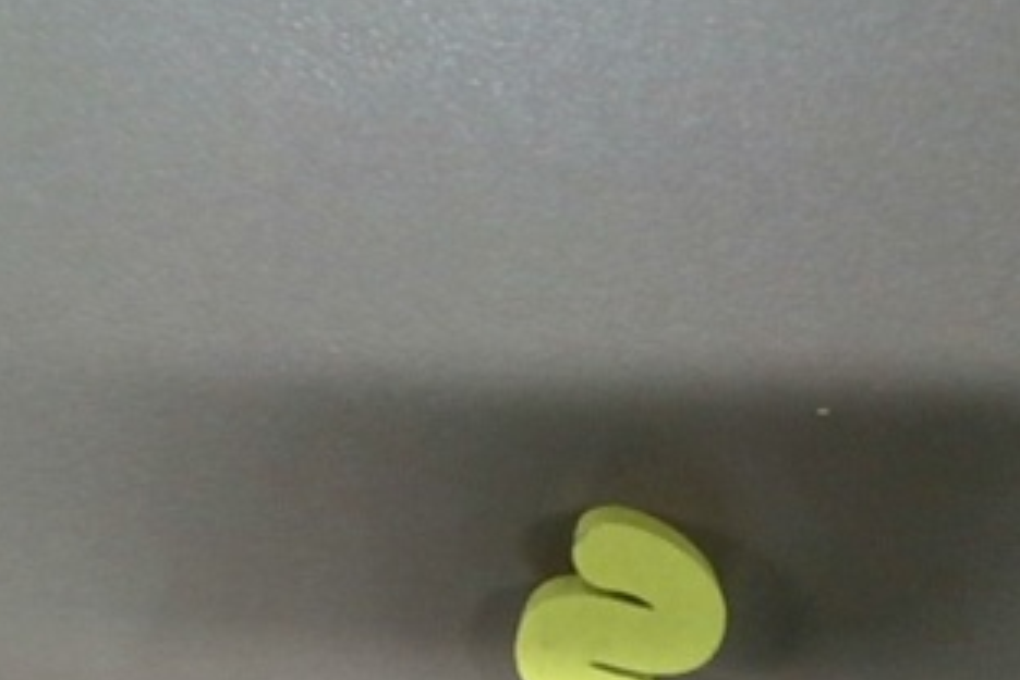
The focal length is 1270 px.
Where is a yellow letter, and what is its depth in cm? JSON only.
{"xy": [639, 612], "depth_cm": 14.3}
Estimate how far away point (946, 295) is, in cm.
14.2
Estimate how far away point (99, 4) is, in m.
0.145
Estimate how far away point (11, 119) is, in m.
0.148
